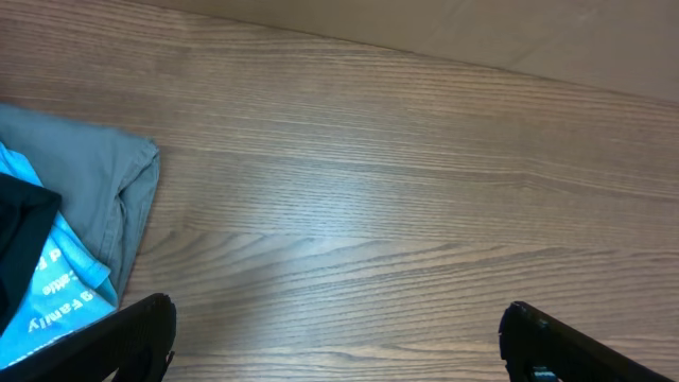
Looking down the gripper's axis, the fingertips are behind the dark fabric @ (x=29, y=203) by 13.7 centimetres.
Compared with the jaws, the dark fabric @ (x=29, y=203) is off to the left.
